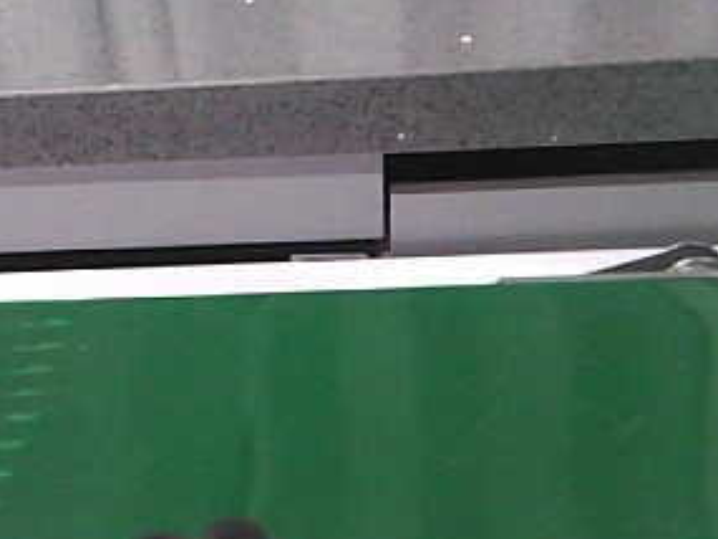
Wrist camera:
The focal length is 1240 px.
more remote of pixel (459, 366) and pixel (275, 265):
pixel (275, 265)
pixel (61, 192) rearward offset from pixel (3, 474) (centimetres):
27.4
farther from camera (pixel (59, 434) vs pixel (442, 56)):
pixel (442, 56)
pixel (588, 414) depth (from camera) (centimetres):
36.1
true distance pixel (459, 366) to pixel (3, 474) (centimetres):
14.0
